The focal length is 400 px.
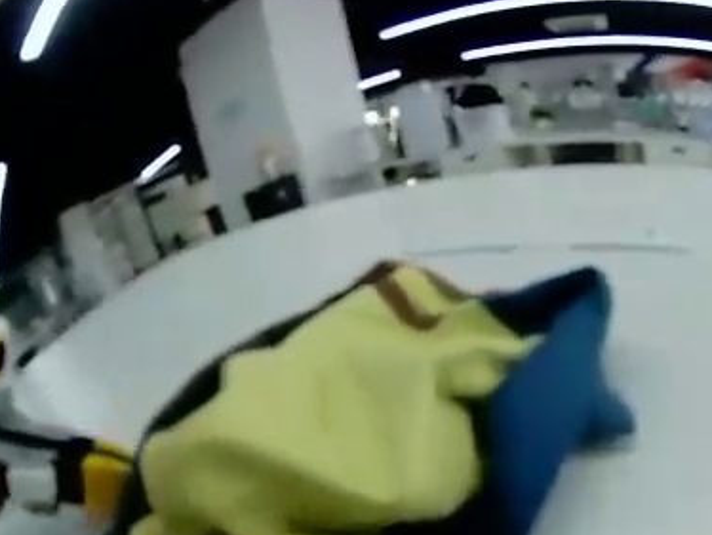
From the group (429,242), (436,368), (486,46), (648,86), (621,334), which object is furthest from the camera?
(486,46)

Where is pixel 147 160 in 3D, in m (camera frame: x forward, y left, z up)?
(5.541, 3.291, 1.848)

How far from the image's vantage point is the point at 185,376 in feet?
1.14

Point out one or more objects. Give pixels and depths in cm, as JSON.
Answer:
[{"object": "garment", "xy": [324, 436], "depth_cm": 10.7}]

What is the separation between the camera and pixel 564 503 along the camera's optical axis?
10.8 centimetres

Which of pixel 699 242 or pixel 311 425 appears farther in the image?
pixel 699 242

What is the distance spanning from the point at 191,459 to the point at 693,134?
10.026 ft

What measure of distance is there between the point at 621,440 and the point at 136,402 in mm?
395

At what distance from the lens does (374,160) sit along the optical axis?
2.65 meters

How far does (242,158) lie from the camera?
9.638 feet

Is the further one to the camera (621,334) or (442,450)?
(621,334)

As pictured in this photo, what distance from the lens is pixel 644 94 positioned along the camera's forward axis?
4.35 m

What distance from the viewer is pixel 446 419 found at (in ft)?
0.38

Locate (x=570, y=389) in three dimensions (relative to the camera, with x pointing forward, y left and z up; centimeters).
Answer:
(12.2, -7.6, -4.1)

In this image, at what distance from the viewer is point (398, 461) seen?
0.10 meters

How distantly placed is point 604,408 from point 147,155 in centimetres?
651.8

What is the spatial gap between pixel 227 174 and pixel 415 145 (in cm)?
151.6

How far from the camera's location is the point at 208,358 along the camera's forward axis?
0.36 meters
